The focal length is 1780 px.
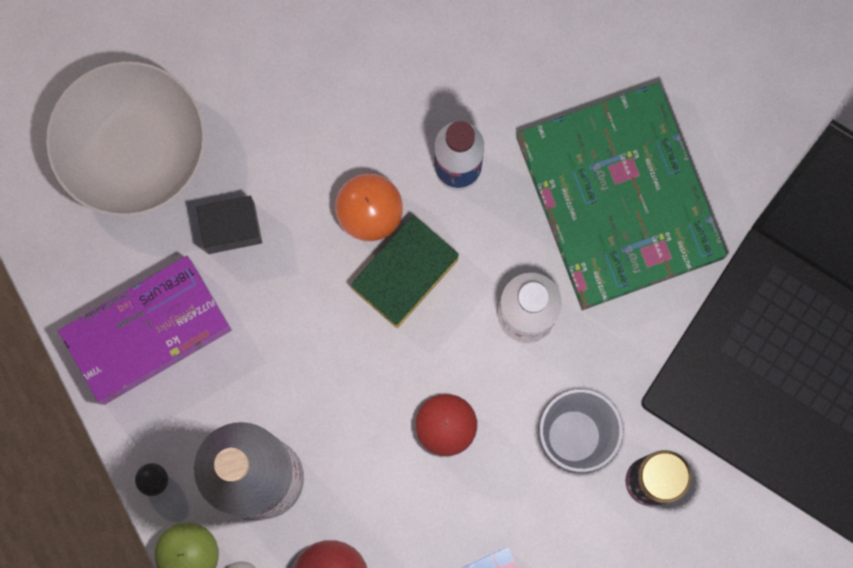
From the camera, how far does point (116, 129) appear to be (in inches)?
77.30

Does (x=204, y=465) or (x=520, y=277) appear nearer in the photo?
(x=204, y=465)

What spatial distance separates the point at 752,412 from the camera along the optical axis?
1907 mm

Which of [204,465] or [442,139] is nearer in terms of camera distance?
[204,465]

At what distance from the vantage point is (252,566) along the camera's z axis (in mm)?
1868

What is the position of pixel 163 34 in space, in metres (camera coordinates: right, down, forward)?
(-0.294, -0.279, 1.984)

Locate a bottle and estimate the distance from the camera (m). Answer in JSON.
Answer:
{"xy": [248, 471], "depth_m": 1.619}

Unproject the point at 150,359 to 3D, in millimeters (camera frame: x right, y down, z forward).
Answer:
(-293, 81, 1888)

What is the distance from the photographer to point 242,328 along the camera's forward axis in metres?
1.93

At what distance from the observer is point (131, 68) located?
1936 millimetres

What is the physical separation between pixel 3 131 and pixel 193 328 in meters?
0.32

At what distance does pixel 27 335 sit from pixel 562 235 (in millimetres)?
1102

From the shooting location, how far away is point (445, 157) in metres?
1.84

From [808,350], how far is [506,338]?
0.33 meters

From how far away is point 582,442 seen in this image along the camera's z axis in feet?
6.27

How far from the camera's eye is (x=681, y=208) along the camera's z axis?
192.2 centimetres

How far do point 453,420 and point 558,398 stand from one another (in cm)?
11.5

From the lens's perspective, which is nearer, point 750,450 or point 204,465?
point 204,465
